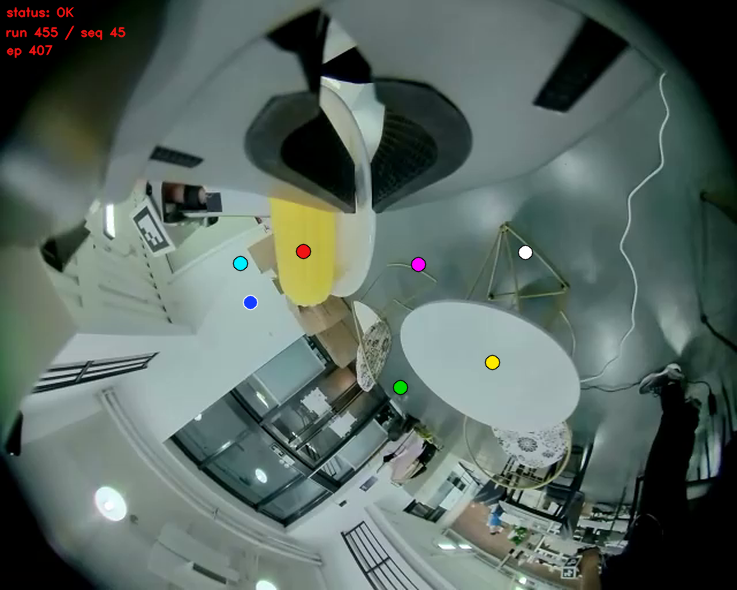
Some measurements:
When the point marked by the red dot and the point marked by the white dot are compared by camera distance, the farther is the point marked by the white dot.
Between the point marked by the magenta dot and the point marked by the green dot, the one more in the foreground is the point marked by the magenta dot.
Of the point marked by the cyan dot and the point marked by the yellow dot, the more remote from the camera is the point marked by the cyan dot.
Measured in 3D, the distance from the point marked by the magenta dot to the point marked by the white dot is 0.657 m.
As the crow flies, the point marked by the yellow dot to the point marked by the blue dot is 3.439 m.
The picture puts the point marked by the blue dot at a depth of 2.820 m.
